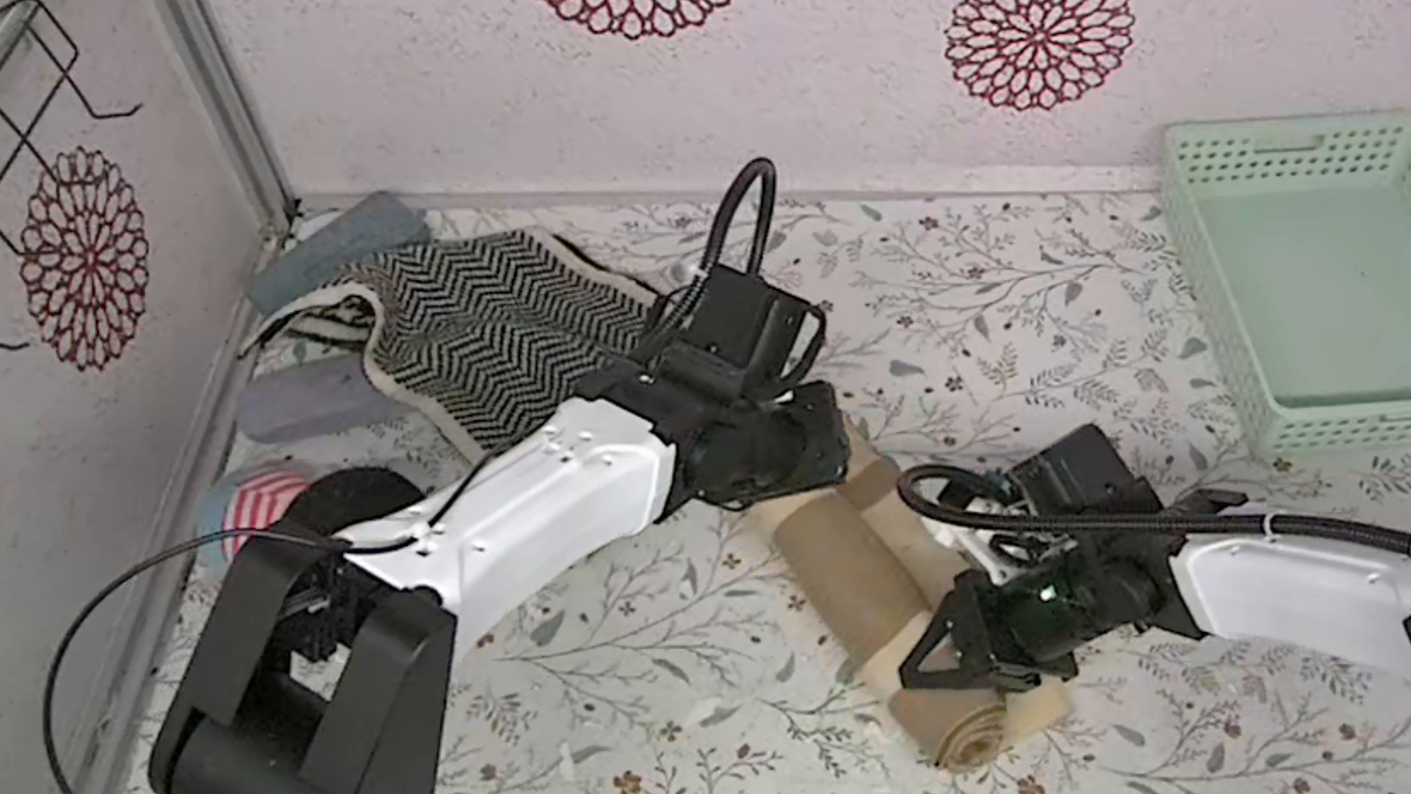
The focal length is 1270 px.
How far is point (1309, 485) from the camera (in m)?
1.04
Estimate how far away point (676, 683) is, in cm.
93.3
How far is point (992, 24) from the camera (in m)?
1.15
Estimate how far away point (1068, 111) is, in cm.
121.3
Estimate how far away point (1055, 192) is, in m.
1.26
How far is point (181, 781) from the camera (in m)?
0.49
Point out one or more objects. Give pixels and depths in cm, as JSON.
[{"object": "grey blue eraser block", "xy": [381, 224], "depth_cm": 118.6}, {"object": "mint green plastic basket", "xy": [1355, 287], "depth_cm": 117.6}, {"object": "lilac pencil case", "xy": [290, 398], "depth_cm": 110.6}]
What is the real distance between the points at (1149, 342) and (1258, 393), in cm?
14.5
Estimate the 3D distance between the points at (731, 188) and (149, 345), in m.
0.60
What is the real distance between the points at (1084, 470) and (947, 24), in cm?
52.2
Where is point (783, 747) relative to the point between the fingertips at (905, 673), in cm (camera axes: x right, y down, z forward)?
-8.5, 5.5, 1.2
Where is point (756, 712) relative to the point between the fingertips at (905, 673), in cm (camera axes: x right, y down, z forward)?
-10.5, 3.6, 2.7
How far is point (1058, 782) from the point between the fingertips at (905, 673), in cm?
13.1
